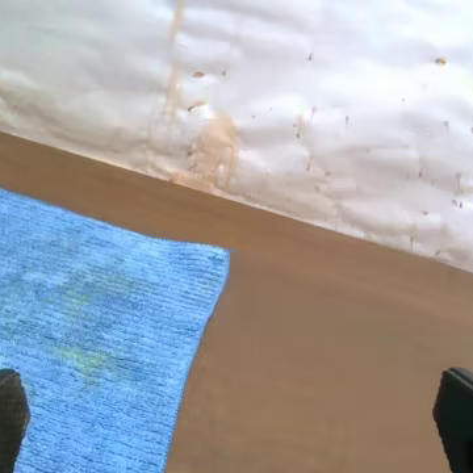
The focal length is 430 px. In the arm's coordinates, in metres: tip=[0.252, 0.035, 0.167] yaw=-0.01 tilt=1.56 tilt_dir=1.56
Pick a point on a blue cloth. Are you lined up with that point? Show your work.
Blue cloth: at (7, 317)
Where the gripper would land if lowered vertically: below the image
Error right in the image ≈ -0.143 m
Error up in the image ≈ 0.183 m
Image right, in the arm's axes = (cos(yaw), sin(yaw)) = (cos(-0.01), sin(-0.01)) = (1.000, -0.010)
Image up, in the arm's axes = (-sin(yaw), cos(yaw)) = (0.010, 1.000)
Move = error right × image right + error up × image up = -0.143 × (1.000, -0.010) + 0.183 × (0.010, 1.000) = (-0.141, 0.184) m
Target = tip + move = (0.252, 0.035) + (-0.141, 0.184) = (0.111, 0.219) m
Distance to move = √((-0.141)² + 0.184²) = 0.232 m
Lined up (within 0.02 m)? 0.232 ≥ 0.02, so no
